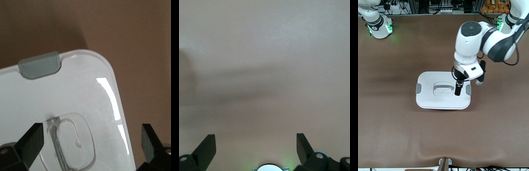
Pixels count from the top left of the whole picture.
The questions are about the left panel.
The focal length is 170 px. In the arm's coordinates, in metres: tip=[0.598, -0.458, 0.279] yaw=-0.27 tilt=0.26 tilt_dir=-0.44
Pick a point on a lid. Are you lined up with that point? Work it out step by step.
Lid: at (16, 93)
Where the gripper would land: (77, 96)
Gap right in the picture: about -0.096 m
Gap up in the picture: about 0.014 m
Picture right, in the arm's axes = (cos(yaw), sin(yaw)) = (cos(-0.27), sin(-0.27)) = (0.964, -0.267)
Picture up, in the arm's axes = (-sin(yaw), cos(yaw)) = (0.267, 0.964)
Move = gap right * picture right + gap up * picture up = -0.096 * (0.964, -0.267) + 0.014 * (0.267, 0.964) = (-0.089, 0.039) m
Target = tip + move = (0.598, -0.458) + (-0.089, 0.039) = (0.509, -0.419) m
Length of the move = sqrt((-0.089)^2 + 0.039^2) = 0.097 m
Lined up (within 0.02 m)? 0.097 >= 0.02, so no
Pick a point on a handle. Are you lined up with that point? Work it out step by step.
Handle: at (58, 150)
Where the gripper would land: (77, 96)
Gap right in the picture: about -0.038 m
Gap up in the picture: about -0.097 m
Picture right, in the arm's axes = (cos(yaw), sin(yaw)) = (cos(-0.27), sin(-0.27)) = (0.964, -0.267)
Picture up, in the arm's axes = (-sin(yaw), cos(yaw)) = (0.267, 0.964)
Move = gap right * picture right + gap up * picture up = -0.038 * (0.964, -0.267) + (-0.097) * (0.267, 0.964) = (-0.063, -0.083) m
Target = tip + move = (0.598, -0.458) + (-0.063, -0.083) = (0.535, -0.541) m
Length of the move = sqrt((-0.063)^2 + (-0.083)^2) = 0.104 m
Lined up (within 0.02 m)? 0.104 >= 0.02, so no
